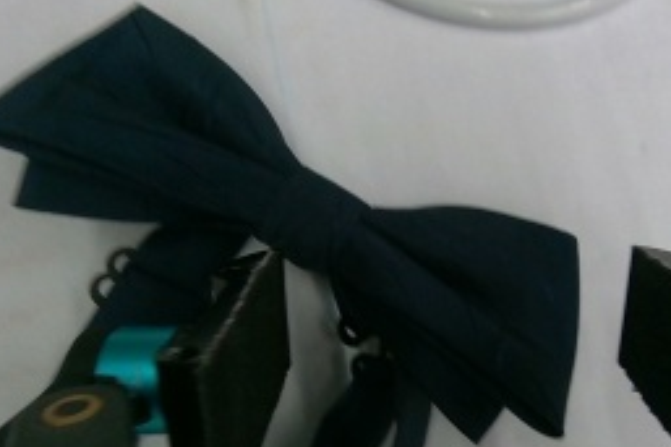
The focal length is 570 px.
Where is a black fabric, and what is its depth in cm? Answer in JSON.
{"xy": [142, 129], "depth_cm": 10.8}
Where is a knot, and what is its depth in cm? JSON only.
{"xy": [314, 213], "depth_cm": 11.2}
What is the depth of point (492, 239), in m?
0.121
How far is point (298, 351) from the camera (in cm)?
12.1
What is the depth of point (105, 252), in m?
0.120
